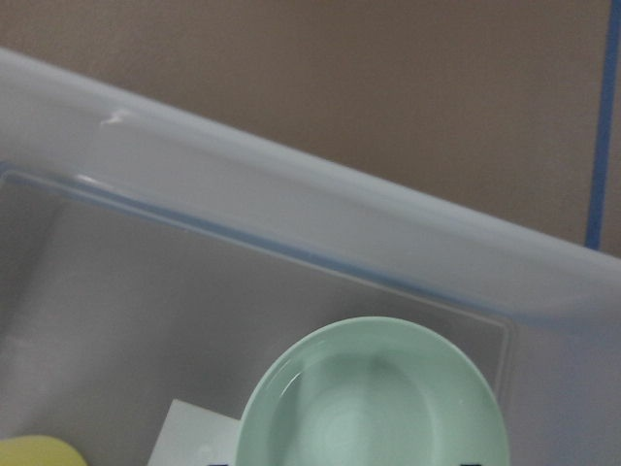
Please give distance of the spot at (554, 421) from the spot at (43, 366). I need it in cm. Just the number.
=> 26.9
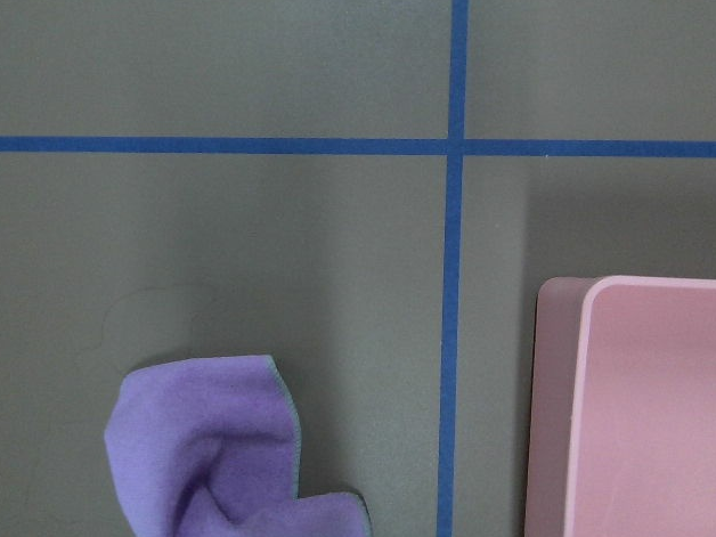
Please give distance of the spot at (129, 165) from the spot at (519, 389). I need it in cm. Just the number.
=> 28.9
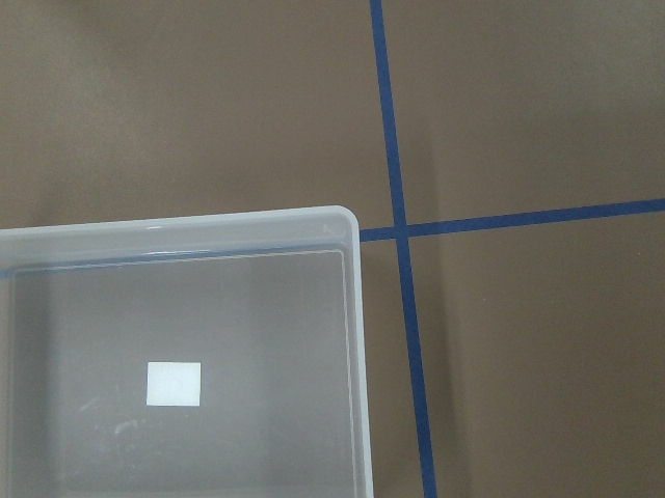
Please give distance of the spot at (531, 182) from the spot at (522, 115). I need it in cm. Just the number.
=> 5.6
